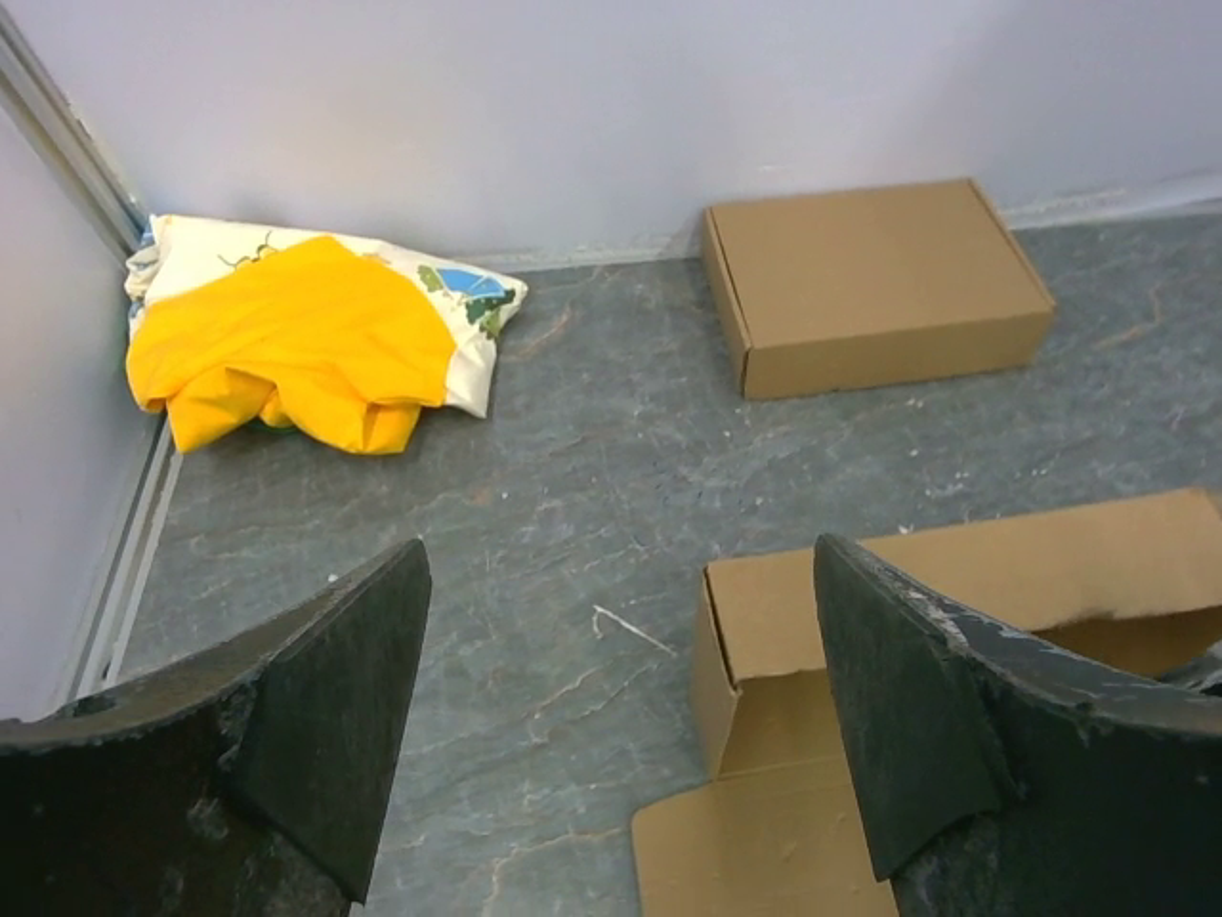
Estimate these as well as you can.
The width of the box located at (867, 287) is 26.8 centimetres.
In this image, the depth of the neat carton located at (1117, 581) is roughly 34.4 centimetres.
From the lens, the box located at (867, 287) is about 62.6 centimetres away.
